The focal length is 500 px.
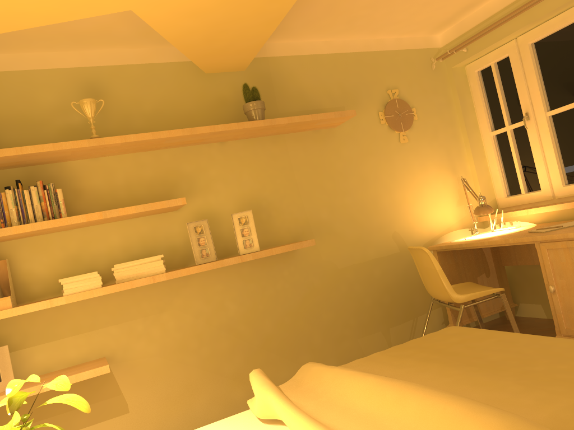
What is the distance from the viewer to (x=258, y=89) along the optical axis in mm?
3464

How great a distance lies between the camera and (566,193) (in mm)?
3549

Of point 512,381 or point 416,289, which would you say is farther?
point 416,289

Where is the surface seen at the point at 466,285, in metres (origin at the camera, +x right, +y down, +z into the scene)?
(1.23, 0.49, 3.42)

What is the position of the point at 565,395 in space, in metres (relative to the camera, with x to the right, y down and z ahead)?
(0.79, 0.51, 1.40)

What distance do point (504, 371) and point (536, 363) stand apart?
12 centimetres

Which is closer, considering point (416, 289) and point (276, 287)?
point (276, 287)

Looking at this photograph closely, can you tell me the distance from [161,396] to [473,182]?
115 inches

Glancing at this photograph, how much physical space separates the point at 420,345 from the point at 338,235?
4.68 feet

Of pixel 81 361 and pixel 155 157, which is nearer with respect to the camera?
pixel 81 361

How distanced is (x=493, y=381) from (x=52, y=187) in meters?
2.29

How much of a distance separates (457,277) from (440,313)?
322mm

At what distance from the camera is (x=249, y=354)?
3.21m

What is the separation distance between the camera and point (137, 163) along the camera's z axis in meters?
3.08

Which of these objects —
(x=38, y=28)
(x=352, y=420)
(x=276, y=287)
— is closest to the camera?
(x=352, y=420)

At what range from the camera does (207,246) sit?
3022 millimetres

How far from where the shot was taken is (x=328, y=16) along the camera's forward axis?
331 centimetres

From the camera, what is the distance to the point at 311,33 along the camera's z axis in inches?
139

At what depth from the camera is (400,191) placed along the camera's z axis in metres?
3.84

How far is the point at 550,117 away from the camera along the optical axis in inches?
141

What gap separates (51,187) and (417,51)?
2.98 metres

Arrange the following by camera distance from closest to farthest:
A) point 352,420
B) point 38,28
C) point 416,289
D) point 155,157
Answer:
point 352,420, point 38,28, point 155,157, point 416,289

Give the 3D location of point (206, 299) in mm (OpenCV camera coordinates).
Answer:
(-508, 537, 3141)
